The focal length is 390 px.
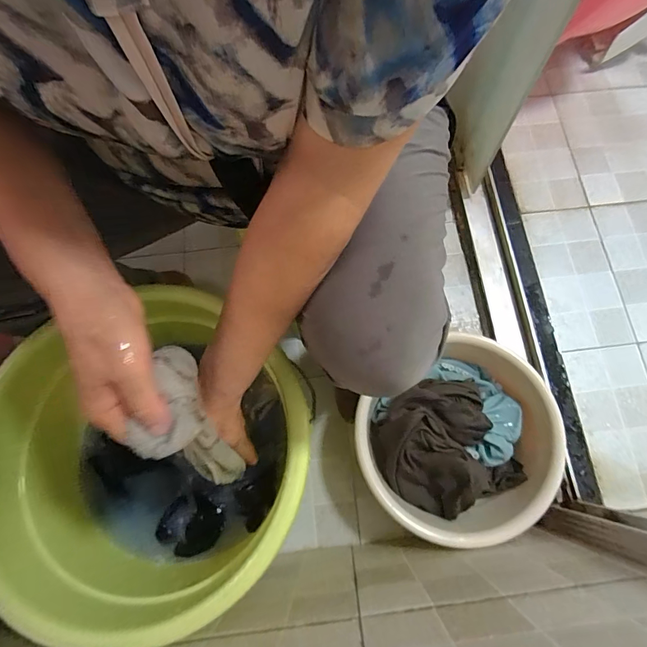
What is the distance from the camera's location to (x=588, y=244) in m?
0.791

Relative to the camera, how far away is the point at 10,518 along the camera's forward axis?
42.7 centimetres

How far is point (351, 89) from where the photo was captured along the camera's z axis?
20.2 cm

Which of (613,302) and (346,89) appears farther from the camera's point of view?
(613,302)

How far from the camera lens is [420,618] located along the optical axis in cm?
36.8

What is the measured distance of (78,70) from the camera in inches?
8.81

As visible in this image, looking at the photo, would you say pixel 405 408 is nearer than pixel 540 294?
Yes

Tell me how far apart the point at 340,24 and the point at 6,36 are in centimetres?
16.7

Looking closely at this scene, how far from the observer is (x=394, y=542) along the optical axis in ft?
2.190

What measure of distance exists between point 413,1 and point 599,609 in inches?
18.69

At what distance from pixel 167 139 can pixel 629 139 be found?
102.7 centimetres

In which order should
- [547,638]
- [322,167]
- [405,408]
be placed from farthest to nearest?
[405,408]
[547,638]
[322,167]

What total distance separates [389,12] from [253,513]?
0.543 m

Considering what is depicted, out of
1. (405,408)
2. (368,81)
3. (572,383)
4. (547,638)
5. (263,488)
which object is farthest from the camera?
(572,383)

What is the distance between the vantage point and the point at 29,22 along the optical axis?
201 millimetres

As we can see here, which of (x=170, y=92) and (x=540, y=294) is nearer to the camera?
(x=170, y=92)

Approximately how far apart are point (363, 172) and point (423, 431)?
43.7 cm

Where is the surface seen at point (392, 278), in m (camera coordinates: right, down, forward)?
(0.051, -0.032, 0.282)

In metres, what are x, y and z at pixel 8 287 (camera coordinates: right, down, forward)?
(-0.314, -0.036, 0.408)

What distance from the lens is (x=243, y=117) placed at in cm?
23.4

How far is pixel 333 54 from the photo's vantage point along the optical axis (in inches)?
7.65

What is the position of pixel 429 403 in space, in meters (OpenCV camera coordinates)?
(0.166, 0.126, 0.601)

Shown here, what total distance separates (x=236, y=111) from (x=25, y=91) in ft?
0.400
